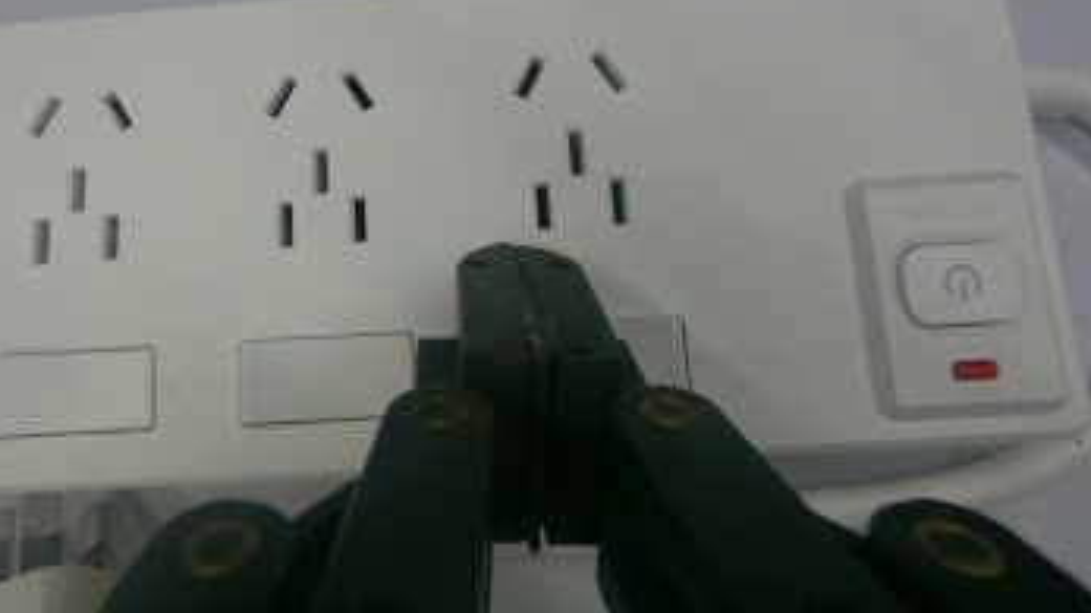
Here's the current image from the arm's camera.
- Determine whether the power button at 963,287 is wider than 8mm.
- yes
